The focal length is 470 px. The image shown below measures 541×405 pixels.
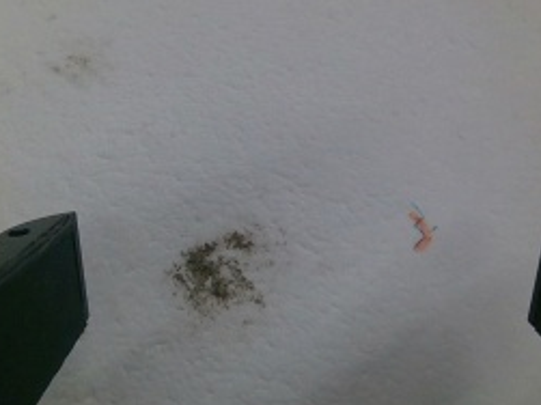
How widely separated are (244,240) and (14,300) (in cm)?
6.2

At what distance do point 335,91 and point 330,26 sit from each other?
26mm

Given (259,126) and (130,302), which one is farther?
(259,126)

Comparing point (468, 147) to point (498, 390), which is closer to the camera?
point (498, 390)

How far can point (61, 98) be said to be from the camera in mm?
129

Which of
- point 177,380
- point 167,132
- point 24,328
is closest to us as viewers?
point 24,328

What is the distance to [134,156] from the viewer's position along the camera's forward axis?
0.12 m

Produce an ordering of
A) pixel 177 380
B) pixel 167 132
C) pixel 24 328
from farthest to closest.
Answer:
pixel 167 132
pixel 177 380
pixel 24 328

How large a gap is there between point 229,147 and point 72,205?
44 millimetres

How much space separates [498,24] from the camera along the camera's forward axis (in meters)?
0.17

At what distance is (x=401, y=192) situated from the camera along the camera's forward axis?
132 mm

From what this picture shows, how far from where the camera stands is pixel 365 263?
0.12m

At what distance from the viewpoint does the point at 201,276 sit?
11.5 centimetres

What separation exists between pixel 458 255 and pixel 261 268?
2.11 inches

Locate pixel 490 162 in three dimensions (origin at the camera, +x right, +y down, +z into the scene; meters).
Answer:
(0.066, -0.012, 0.141)

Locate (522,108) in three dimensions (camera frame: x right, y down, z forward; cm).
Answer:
(8.1, -3.0, 15.1)

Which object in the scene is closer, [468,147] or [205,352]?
[205,352]

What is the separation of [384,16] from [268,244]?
0.303ft

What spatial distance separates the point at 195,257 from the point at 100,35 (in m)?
0.08

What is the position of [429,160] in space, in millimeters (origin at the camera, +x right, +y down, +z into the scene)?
(47, -12, 138)

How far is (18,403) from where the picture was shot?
6.6 cm

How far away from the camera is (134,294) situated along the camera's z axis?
111 millimetres

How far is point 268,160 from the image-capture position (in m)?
0.13
